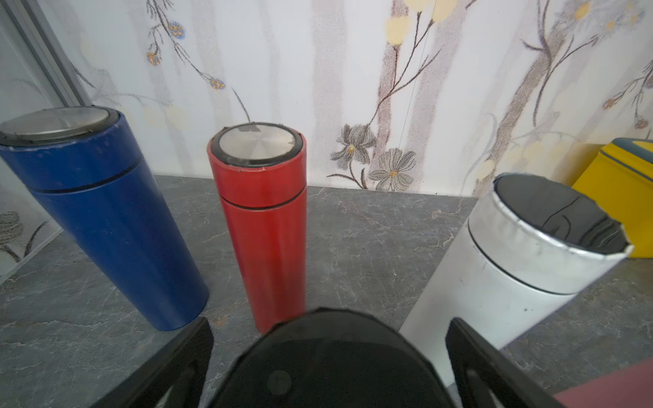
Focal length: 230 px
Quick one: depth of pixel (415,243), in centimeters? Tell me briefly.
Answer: About 39.1 centimeters from the camera.
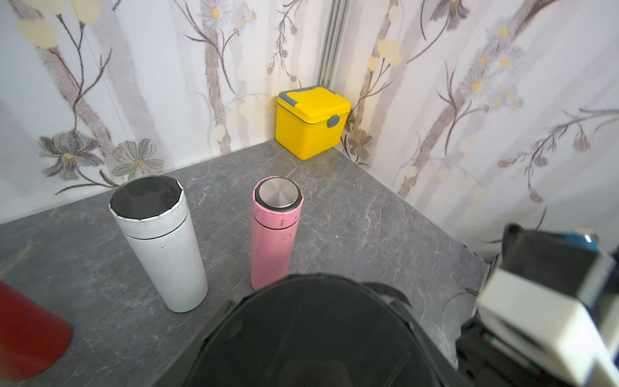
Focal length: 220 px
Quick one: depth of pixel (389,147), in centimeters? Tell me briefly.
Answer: About 73.3 centimeters from the camera.
